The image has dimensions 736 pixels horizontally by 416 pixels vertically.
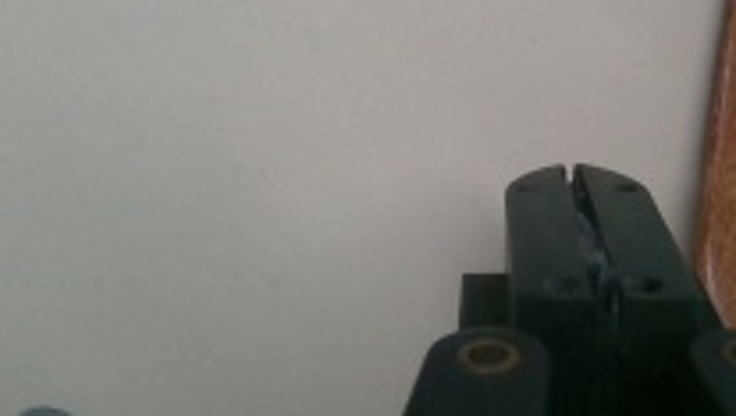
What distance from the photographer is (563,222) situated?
0.293 feet

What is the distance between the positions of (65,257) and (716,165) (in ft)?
0.374

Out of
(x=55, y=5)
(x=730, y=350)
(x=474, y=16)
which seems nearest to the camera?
(x=730, y=350)

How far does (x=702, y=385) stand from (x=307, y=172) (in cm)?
8.9

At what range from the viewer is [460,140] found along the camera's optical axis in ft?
0.445

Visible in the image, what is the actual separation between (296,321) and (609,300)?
0.069m

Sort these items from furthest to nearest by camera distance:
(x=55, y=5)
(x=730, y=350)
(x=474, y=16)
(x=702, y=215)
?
(x=55, y=5)
(x=474, y=16)
(x=702, y=215)
(x=730, y=350)

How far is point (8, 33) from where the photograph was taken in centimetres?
16.3

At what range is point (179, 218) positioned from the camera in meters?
0.144

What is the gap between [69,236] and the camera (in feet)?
0.485

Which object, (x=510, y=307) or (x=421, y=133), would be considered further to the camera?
(x=421, y=133)

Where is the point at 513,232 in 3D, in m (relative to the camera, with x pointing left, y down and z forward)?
(-0.017, 0.003, 0.088)

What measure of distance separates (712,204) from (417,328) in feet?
0.174

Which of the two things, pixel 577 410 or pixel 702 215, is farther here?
pixel 702 215

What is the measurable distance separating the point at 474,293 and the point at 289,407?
53 millimetres

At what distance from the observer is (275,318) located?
135 millimetres

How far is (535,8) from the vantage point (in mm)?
139

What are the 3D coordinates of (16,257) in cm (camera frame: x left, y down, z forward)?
(6.1, 0.9, 14.9)

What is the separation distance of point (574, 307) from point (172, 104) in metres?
0.098

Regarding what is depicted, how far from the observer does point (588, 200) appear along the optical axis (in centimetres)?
9.4

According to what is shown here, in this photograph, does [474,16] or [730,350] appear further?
[474,16]

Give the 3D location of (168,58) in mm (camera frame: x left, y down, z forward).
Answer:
(36, -28, 153)

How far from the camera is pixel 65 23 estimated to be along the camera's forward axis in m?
0.161
